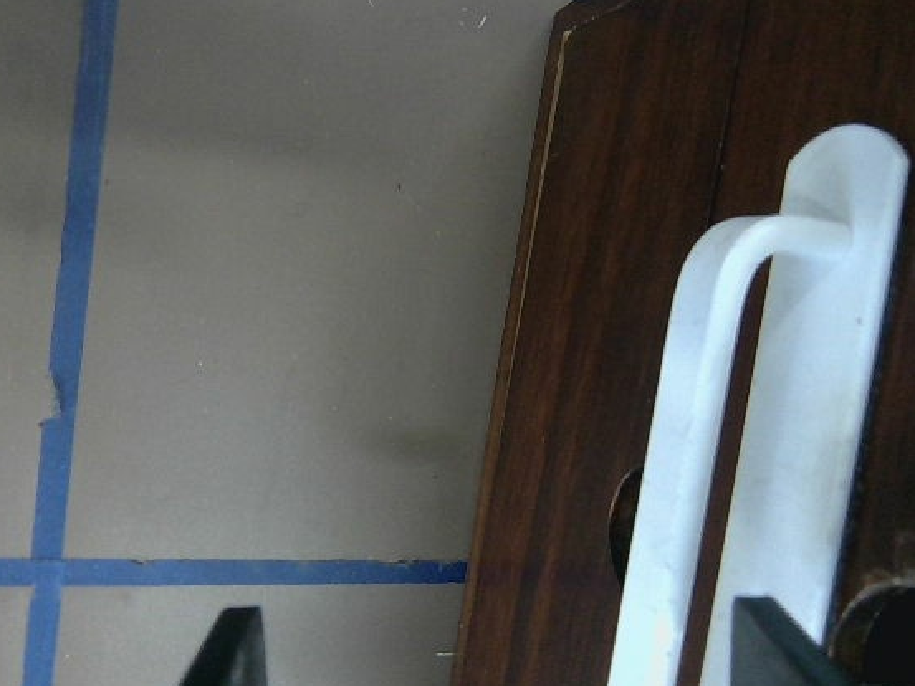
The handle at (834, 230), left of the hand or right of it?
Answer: Right.
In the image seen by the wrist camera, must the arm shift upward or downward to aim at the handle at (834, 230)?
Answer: Up.
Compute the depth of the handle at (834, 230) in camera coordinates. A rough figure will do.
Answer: Roughly 16 centimeters.
